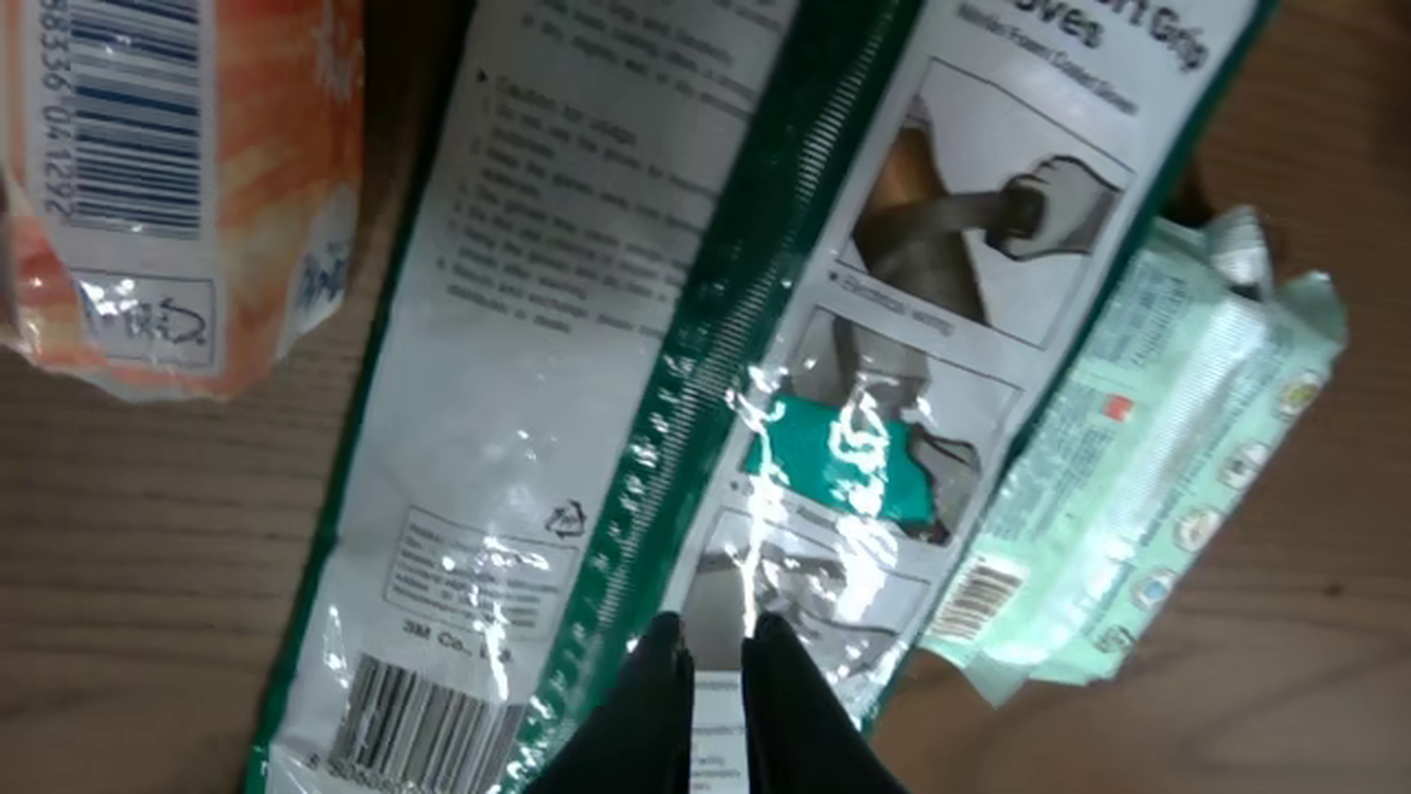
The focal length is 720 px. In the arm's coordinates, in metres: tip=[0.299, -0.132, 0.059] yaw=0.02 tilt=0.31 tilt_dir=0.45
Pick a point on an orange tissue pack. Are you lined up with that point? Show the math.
Orange tissue pack: pixel (188, 179)
Spot straight below the gripper: (628, 480)
Offset right in the image ≈ -0.054 m
Offset up in the image ≈ 0.059 m
Image right, in the arm's axes = (cos(yaw), sin(yaw)) = (cos(0.02), sin(0.02)) = (1.000, 0.020)
Image up, in the arm's axes = (-sin(yaw), cos(yaw)) = (-0.020, 1.000)
Move = offset right * image right + offset up * image up = -0.054 * (1.000, 0.020) + 0.059 * (-0.020, 1.000) = (-0.055, 0.058) m
Goal = tip + move = (0.299, -0.132) + (-0.055, 0.058) = (0.244, -0.074) m
Length of the move = sqrt((-0.055)^2 + 0.058^2) = 0.080 m
Lined up (within 0.02 m)? 0.080 >= 0.02, so no
